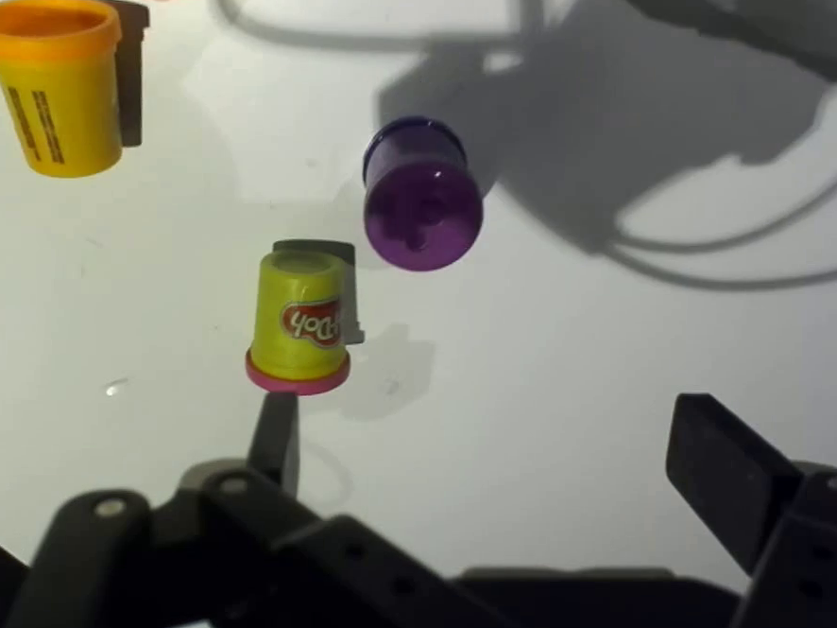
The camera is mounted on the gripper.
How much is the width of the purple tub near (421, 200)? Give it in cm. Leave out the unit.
4.3

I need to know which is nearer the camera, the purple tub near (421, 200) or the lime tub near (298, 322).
purple tub

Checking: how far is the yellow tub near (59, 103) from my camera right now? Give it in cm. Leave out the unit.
24.8

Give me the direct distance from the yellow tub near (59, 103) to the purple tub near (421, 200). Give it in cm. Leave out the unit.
13.4

